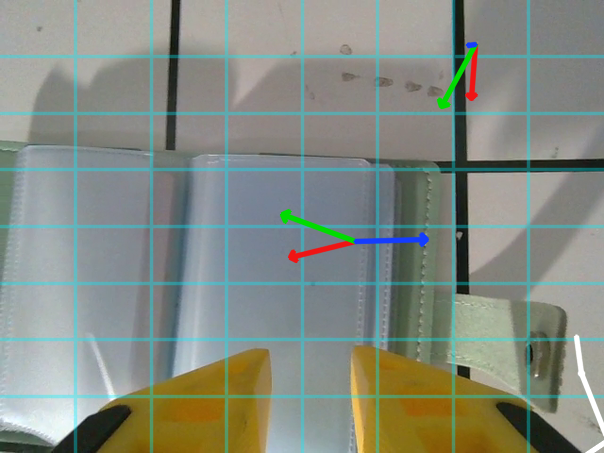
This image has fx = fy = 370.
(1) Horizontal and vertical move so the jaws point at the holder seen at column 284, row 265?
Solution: Left by 8 millimetres, up by 10 millimetres.
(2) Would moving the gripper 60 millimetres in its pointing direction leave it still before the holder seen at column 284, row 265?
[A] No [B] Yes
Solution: A
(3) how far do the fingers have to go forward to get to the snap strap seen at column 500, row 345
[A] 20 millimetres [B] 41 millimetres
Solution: A
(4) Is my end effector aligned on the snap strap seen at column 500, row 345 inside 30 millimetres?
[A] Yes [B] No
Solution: B
